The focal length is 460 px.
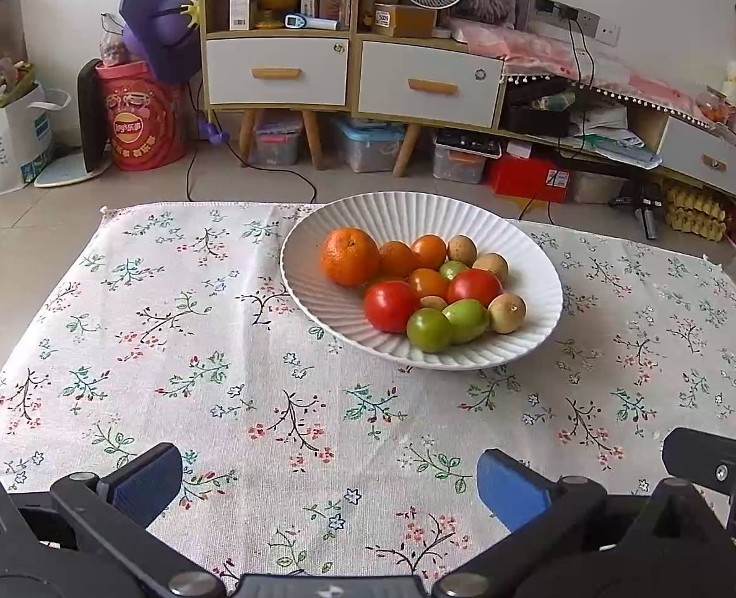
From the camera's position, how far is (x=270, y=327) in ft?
1.059

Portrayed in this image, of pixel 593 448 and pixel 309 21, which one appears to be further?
pixel 309 21

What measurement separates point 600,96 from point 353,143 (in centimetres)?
72.8

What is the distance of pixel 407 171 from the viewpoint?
4.251ft

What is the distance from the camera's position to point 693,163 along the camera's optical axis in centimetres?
112.6

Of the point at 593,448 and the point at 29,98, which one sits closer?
the point at 593,448

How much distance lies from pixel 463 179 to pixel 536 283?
3.305 ft

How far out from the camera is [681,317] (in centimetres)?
39.1

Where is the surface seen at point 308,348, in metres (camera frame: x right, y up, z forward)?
(-0.041, -0.034, 0.313)

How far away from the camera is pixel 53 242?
949 mm

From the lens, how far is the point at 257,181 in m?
1.186

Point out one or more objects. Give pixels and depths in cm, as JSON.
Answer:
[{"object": "floral tablecloth", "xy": [158, 353], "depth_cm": 29.8}, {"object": "red drum", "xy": [142, 118], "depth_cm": 112.4}, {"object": "white ribbed bowl", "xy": [535, 267], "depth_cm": 34.8}]

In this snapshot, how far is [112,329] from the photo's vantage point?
1.016 ft

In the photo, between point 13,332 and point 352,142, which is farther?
point 352,142

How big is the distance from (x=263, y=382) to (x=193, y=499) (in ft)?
0.300

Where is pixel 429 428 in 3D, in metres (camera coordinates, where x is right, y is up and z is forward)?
(0.039, -0.078, 0.273)

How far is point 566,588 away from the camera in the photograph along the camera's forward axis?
0.051 meters

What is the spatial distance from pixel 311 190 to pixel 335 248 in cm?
89.8
